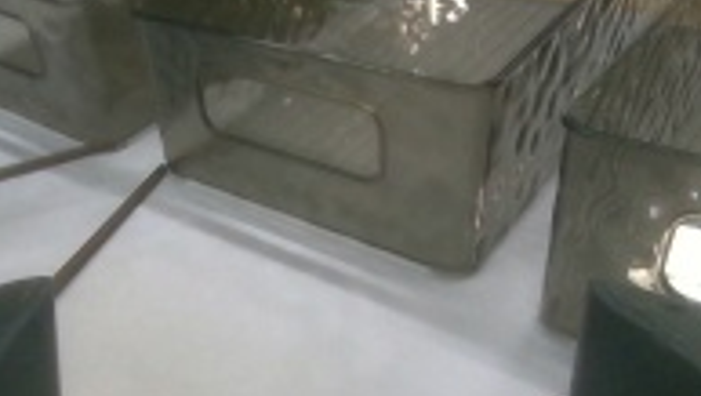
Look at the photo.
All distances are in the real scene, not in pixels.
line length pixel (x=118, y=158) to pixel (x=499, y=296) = 0.19 m
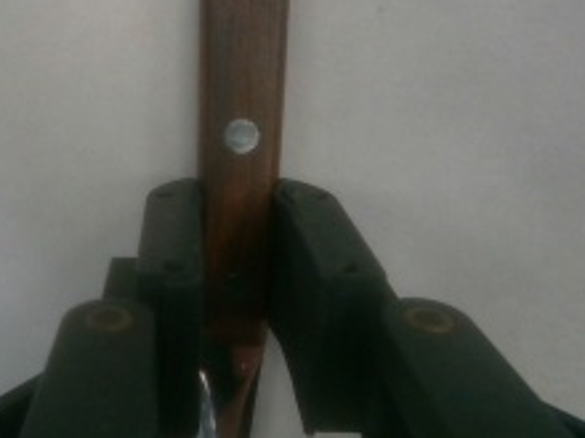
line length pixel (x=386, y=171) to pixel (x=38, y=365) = 0.08 m
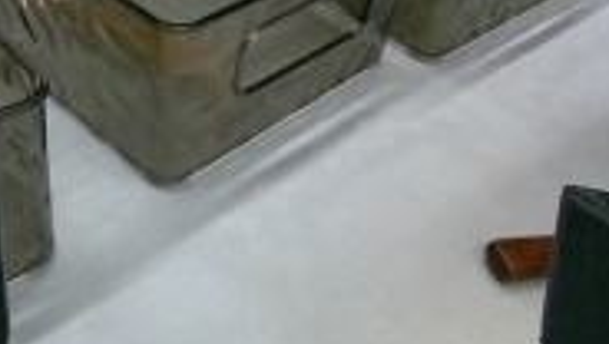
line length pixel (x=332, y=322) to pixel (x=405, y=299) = 0.03 m
